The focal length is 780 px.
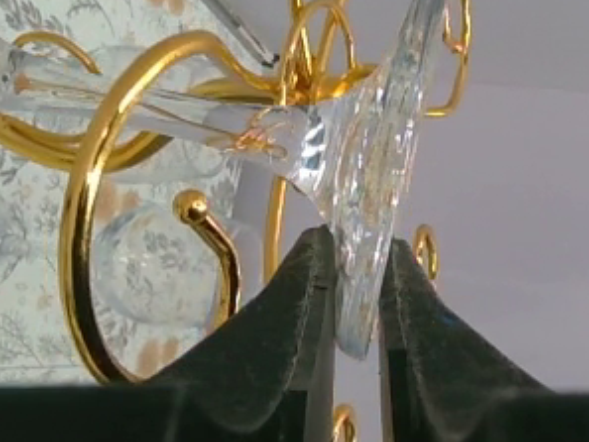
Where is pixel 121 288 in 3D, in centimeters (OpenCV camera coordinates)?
(-15.1, 5.8, 71.3)

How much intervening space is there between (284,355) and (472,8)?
0.71 meters

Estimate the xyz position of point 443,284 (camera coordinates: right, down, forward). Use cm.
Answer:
(16.6, 7.0, 86.3)

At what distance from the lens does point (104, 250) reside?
0.68 m

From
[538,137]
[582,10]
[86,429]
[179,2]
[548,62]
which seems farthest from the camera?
[538,137]

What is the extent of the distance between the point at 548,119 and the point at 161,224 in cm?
45.3

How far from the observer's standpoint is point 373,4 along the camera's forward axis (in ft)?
2.58

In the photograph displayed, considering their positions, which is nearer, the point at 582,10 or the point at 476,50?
the point at 582,10

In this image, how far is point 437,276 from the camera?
0.87 metres

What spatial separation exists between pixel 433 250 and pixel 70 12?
43.8cm

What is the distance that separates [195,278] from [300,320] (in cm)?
73.3

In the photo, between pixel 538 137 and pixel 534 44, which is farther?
pixel 538 137

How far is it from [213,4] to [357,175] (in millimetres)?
724

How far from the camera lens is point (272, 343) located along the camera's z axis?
9.2 centimetres

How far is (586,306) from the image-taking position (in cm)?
79.9

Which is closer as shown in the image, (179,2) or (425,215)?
(179,2)

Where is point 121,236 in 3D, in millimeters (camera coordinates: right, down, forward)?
(-148, 12, 693)

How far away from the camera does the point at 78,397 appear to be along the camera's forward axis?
0.117 ft

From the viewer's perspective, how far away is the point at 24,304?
1.978 feet

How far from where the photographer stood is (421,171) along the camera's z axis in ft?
3.00

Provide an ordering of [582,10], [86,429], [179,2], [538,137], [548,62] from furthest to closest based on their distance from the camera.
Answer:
[538,137] > [548,62] > [179,2] > [582,10] > [86,429]

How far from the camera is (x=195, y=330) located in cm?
85.7

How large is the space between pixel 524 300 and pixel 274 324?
0.77 meters
